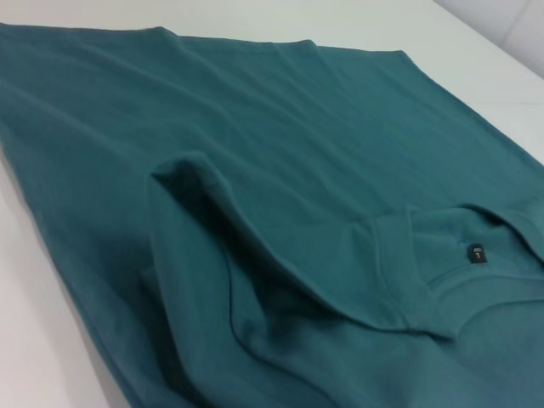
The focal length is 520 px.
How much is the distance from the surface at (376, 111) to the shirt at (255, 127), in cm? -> Just about 16.2 cm.
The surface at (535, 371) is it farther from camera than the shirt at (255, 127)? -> No
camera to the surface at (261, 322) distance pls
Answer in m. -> The camera is 0.275 m from the surface at (261, 322).
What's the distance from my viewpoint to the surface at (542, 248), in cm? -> I'd say 41.4 cm.
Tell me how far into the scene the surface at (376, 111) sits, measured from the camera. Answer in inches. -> 20.4 in.
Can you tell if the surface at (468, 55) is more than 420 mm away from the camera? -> Yes
